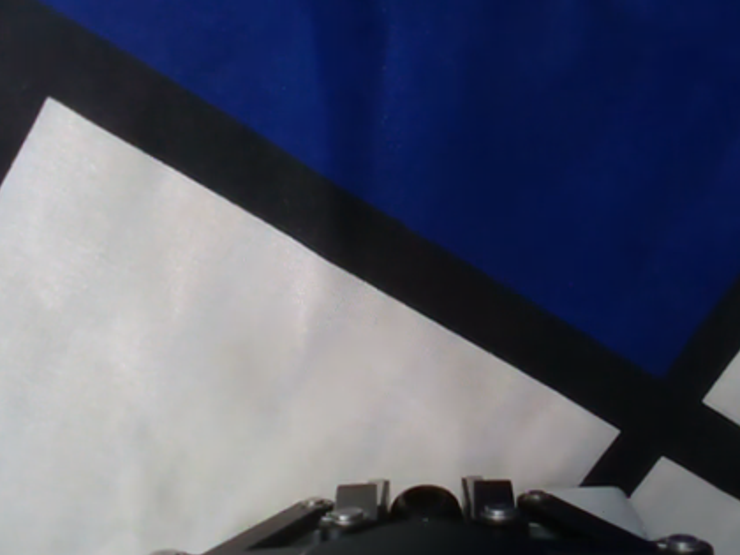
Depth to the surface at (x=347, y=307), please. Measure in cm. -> Approx. 29.7 cm
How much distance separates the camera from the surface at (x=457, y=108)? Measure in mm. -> Approx. 278 mm
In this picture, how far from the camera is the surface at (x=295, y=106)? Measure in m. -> Approx. 0.277 m
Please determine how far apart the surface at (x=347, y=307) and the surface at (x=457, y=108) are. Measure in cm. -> Approx. 8.3 cm
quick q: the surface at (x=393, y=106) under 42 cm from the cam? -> Yes
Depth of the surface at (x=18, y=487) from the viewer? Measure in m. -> Approx. 0.316 m
